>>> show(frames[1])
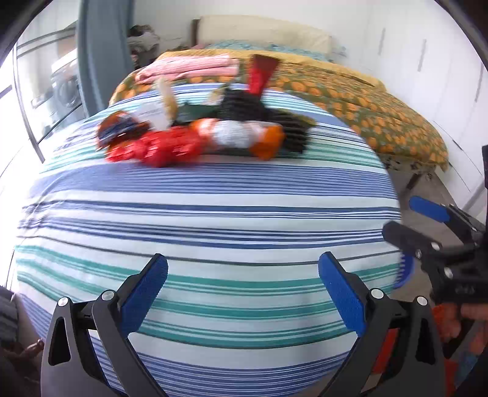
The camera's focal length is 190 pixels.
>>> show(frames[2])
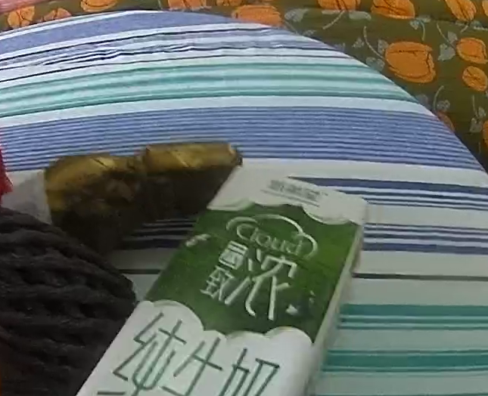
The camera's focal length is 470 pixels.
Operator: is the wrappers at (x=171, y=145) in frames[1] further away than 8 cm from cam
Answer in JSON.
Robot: {"estimate": true}
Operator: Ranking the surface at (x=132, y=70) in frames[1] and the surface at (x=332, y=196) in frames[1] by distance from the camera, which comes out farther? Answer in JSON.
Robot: {"estimate": "surface at (x=132, y=70) in frames[1]"}
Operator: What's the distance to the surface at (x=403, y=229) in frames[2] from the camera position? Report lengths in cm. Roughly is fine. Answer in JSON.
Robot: {"estimate_cm": 20}
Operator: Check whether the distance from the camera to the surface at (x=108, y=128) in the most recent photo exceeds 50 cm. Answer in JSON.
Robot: {"estimate": false}
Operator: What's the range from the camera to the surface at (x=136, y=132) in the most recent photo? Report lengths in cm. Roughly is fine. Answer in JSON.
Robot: {"estimate_cm": 26}
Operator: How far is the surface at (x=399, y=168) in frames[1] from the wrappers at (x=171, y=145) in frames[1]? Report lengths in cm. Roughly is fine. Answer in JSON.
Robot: {"estimate_cm": 112}
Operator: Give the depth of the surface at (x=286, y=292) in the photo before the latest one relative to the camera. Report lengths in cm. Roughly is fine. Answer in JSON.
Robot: {"estimate_cm": 12}
